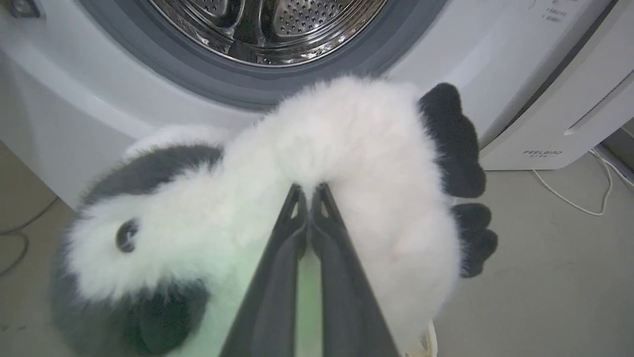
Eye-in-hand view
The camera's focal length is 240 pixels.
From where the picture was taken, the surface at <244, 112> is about 11.6 inches away.
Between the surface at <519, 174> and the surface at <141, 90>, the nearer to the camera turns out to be the surface at <141, 90>.
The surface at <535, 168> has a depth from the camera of 29.9 inches.
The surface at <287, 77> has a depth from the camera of 12.6 inches.
